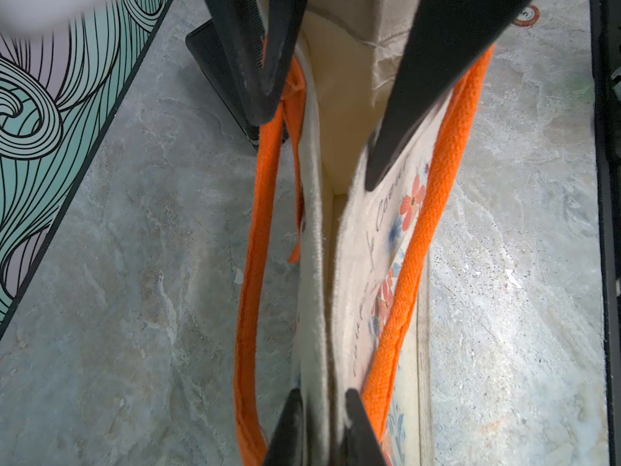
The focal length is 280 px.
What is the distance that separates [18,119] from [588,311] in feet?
2.444

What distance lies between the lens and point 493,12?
0.167 ft

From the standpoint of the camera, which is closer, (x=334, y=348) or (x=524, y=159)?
(x=334, y=348)

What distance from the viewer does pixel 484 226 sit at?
0.318 m

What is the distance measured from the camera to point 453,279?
1.004ft

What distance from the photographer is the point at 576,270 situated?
11.15 inches

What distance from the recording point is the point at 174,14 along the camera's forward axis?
1.848 ft

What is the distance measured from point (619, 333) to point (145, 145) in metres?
0.651

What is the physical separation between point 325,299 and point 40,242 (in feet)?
1.836

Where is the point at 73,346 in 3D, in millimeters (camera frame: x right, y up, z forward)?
(-306, -138, 374)

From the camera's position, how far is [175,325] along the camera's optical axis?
0.354m

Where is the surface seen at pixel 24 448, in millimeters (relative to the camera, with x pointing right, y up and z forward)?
(-340, -241, 342)

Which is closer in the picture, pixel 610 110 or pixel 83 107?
pixel 610 110

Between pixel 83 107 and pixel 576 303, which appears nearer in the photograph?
pixel 576 303

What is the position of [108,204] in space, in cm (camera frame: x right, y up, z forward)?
(-30.4, 3.9, 44.0)

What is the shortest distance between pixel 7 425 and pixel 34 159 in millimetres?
336

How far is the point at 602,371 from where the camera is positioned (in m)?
0.251

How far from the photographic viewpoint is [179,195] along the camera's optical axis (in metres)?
0.419

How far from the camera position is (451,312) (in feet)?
0.968

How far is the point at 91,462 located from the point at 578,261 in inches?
22.88

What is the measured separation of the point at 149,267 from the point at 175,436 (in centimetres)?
19.6

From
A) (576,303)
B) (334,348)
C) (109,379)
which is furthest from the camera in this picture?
(109,379)

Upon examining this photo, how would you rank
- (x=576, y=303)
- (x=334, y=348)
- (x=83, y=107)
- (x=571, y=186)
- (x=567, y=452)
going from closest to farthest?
(x=334, y=348) → (x=567, y=452) → (x=576, y=303) → (x=571, y=186) → (x=83, y=107)
